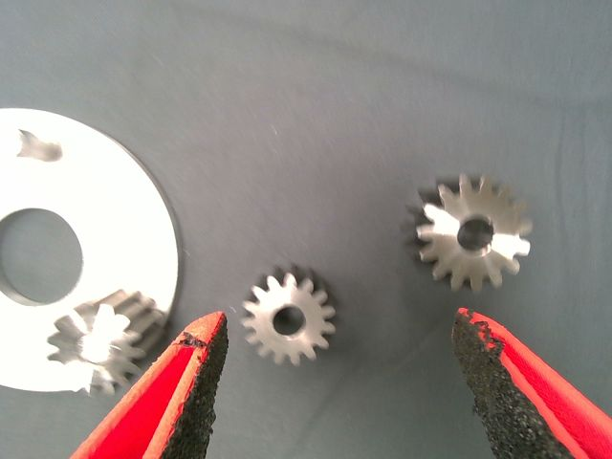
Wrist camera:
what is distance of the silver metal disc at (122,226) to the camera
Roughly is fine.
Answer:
0.17 m.
